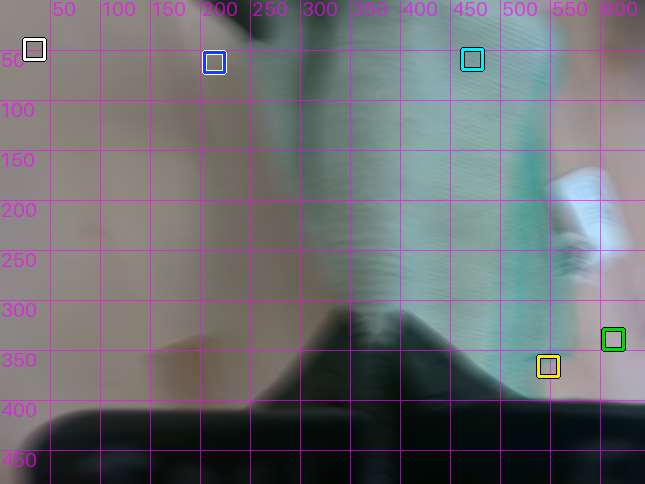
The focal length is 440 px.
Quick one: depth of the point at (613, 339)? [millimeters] 238
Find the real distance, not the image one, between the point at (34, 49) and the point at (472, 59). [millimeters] 180
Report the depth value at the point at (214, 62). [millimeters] 177
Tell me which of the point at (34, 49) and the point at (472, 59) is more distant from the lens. point at (472, 59)
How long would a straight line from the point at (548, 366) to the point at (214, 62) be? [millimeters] 218
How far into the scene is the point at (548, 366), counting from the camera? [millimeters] 223
